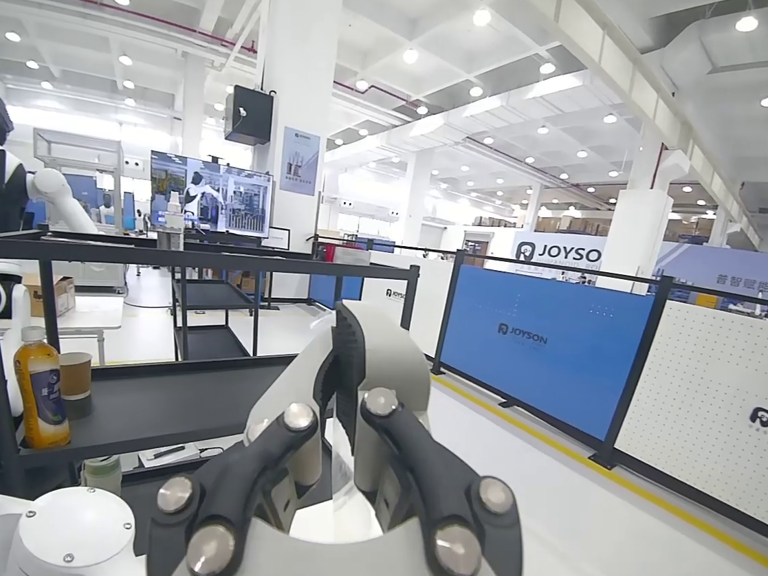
At full length, the orange bottle at column 44, row 386 measures close to 20.1 centimeters.
Along the camera's viewing axis, the paper cup at column 76, row 373 is 66.8 centimeters out.
